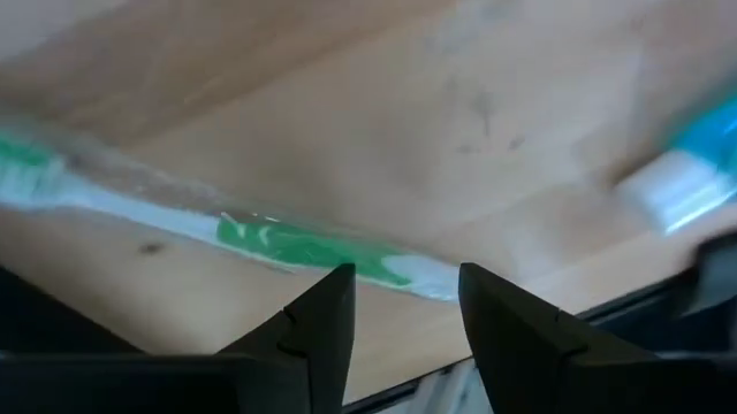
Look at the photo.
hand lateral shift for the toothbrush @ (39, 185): left by 0.09 m
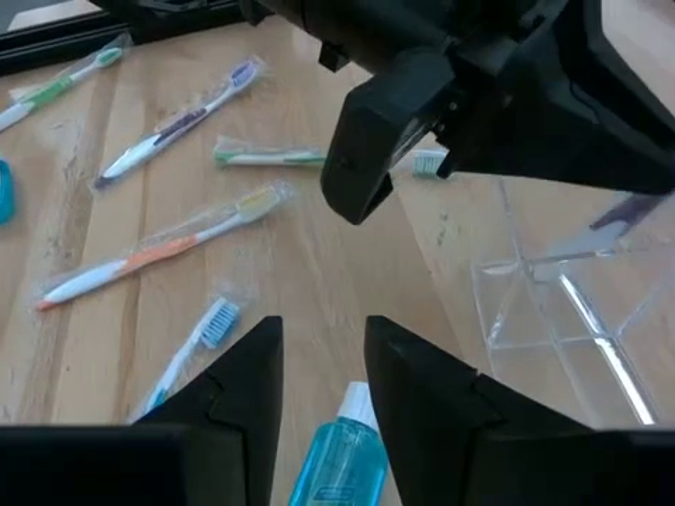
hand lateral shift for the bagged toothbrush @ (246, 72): left by 0.04 m
